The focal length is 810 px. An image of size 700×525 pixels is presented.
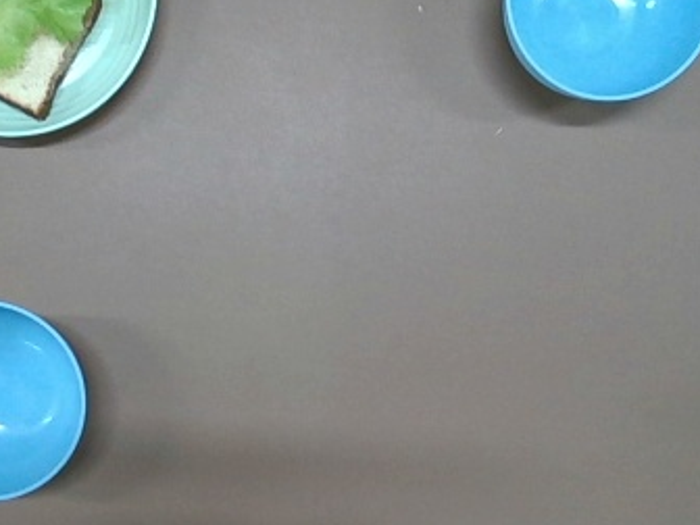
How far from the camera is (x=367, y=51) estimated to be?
583 mm

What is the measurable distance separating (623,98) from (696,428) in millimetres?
242

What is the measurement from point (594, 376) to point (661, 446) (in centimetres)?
7.1

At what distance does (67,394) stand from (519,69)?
391mm

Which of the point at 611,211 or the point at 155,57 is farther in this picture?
the point at 611,211

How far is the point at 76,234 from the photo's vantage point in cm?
55.9

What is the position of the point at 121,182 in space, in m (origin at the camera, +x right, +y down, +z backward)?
(-0.162, -0.057, -0.563)

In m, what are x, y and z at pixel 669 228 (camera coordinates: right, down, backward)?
(0.223, -0.023, -0.610)

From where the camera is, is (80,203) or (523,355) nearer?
(80,203)

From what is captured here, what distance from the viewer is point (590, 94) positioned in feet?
1.854

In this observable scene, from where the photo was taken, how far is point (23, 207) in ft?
1.819

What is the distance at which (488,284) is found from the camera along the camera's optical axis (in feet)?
1.951

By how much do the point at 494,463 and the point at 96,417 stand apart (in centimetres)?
29.0

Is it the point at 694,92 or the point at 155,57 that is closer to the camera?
the point at 155,57

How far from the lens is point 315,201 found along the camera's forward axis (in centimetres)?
58.0

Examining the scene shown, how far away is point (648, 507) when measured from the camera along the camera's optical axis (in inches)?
23.98

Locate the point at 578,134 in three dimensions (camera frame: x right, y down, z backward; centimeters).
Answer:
(15.7, -8.9, -60.2)

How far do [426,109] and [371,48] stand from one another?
0.057 metres

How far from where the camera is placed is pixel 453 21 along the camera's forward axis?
591 millimetres

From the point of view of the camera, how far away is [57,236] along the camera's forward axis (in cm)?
55.7

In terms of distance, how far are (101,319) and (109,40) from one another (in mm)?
196
